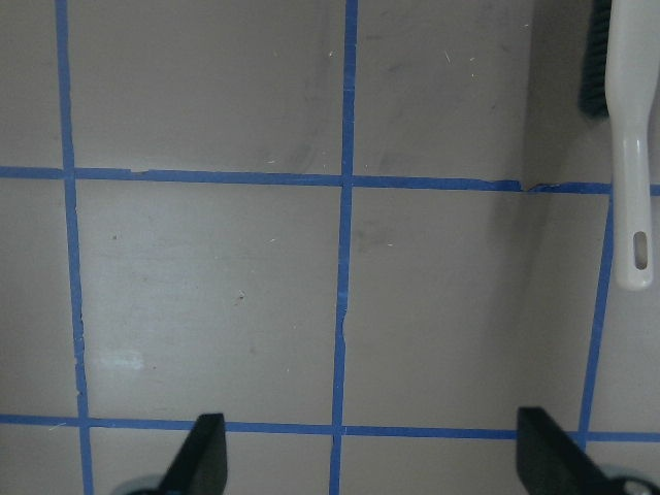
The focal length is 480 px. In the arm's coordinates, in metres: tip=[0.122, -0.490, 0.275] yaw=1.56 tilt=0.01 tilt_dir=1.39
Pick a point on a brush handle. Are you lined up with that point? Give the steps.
Brush handle: pixel (633, 41)
Spot straight below the gripper: (346, 280)
Error right in the image ≈ 0.211 m
Error up in the image ≈ 0.184 m
Image right, in the arm's axes = (cos(yaw), sin(yaw)) = (cos(1.56), sin(1.56)) = (0.011, 1.000)
Image up, in the arm's axes = (-sin(yaw), cos(yaw)) = (-1.000, 0.011)
Move = error right · image right + error up · image up = 0.211 · (0.011, 1.000) + 0.184 · (-1.000, 0.011) = (-0.182, 0.213) m
Target = tip + move = (0.122, -0.490) + (-0.182, 0.213) = (-0.060, -0.277) m
Length of the move = √((-0.182)² + 0.213²) = 0.280 m
Lined up (within 0.02 m)? 0.280 ≥ 0.02, so no
